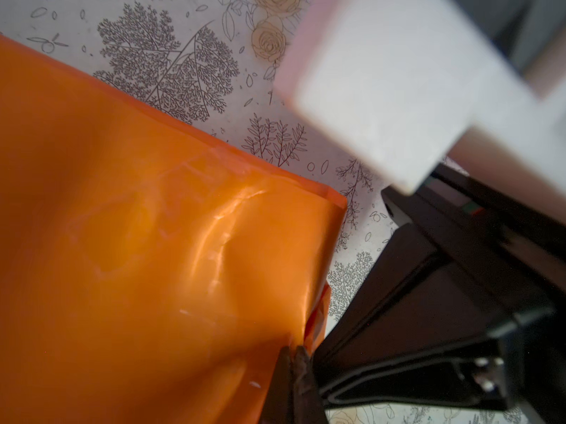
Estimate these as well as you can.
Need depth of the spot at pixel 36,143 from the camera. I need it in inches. 3.1 in
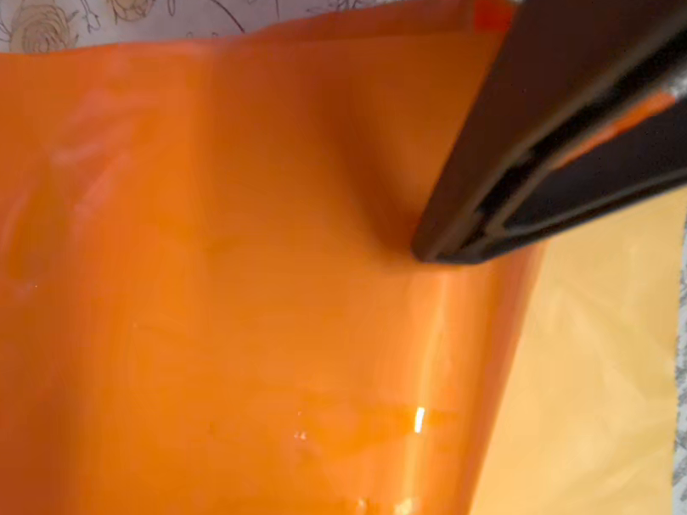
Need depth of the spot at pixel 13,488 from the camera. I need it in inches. 4.1 in
